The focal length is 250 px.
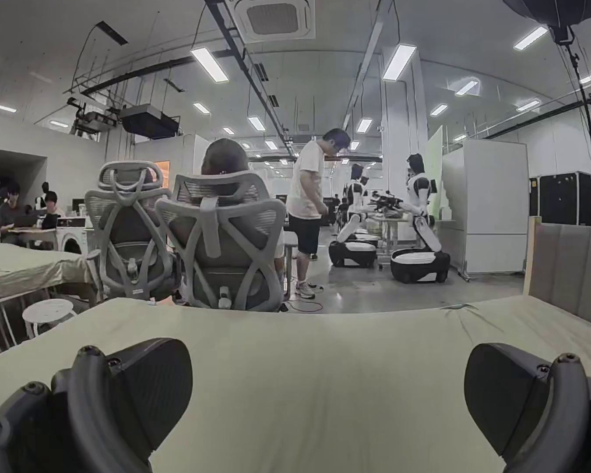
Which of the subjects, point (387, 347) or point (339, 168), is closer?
point (387, 347)

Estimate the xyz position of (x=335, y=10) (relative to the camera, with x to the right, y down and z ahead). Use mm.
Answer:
(616, -4469, 3526)

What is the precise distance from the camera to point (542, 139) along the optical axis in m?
4.015

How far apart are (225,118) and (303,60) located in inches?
126.86

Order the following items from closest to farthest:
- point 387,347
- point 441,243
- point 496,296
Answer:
point 387,347
point 496,296
point 441,243

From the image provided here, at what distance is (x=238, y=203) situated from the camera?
0.874m

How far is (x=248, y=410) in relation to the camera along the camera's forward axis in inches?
16.83

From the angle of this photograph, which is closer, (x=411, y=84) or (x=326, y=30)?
(x=326, y=30)

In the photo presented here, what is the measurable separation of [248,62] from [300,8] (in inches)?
111.06

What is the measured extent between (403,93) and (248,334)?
630.3cm

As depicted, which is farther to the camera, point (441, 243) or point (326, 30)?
point (326, 30)

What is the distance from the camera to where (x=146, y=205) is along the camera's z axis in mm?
1193

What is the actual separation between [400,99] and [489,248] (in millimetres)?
4396

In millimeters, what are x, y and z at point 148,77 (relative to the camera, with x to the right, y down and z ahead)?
(-4334, -4339, 5348)

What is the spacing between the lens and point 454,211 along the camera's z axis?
2.838 m

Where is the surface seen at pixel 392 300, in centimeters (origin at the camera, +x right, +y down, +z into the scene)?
(88.9, 61.2, 216.3)

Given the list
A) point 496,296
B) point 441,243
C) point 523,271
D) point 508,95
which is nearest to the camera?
point 496,296

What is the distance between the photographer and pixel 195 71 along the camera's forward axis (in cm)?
538.1

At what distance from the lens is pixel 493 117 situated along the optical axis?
5.451m

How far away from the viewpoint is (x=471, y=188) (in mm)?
2410

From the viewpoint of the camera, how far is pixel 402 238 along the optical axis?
142.46 inches

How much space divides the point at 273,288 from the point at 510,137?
870.8 cm

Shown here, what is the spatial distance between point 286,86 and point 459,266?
680.2 cm
